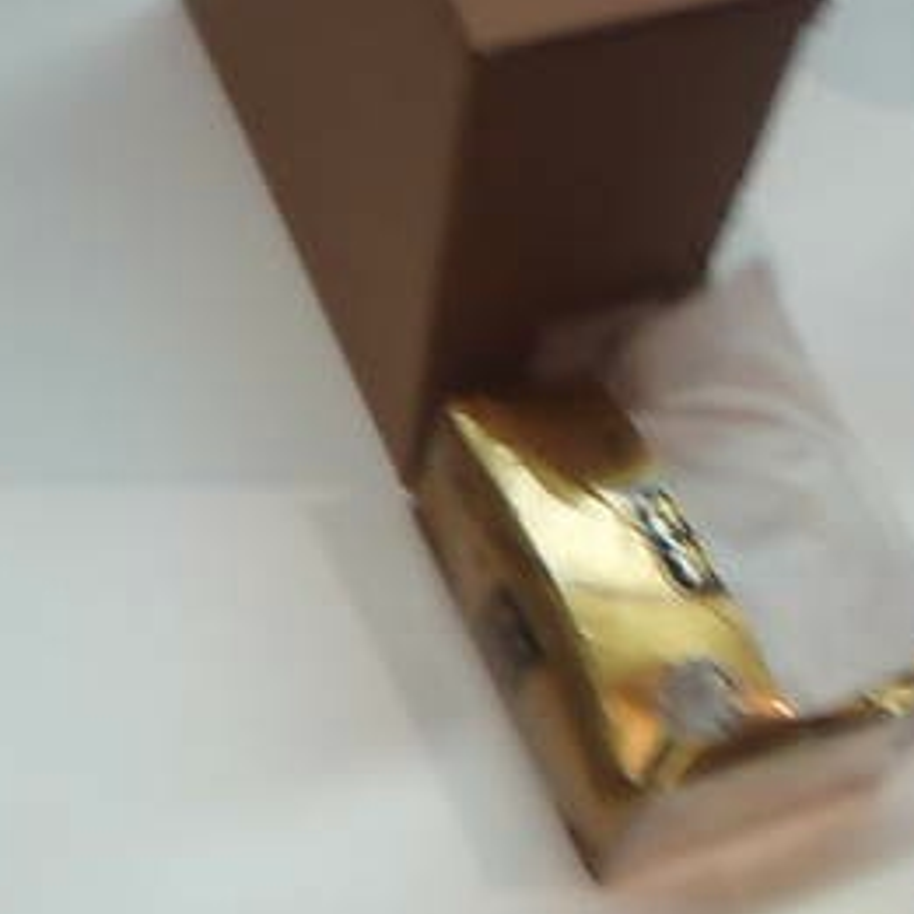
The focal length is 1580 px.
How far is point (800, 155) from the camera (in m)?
0.597
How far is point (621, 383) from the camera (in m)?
0.450
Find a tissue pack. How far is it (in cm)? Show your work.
Location: (660, 723)
Edge pixels: (581, 385), (784, 804)
Span in pixels = sqrt((784 - 581)^2 + (804 - 385)^2) = 466 px
True span ≈ 13.1 cm
Distance from the camera = focal length * true span / span in pixels = 1580 * 13.1 / 466 = 44.4 cm
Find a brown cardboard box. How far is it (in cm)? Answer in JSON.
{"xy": [502, 40], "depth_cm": 35.3}
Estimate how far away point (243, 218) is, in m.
0.547
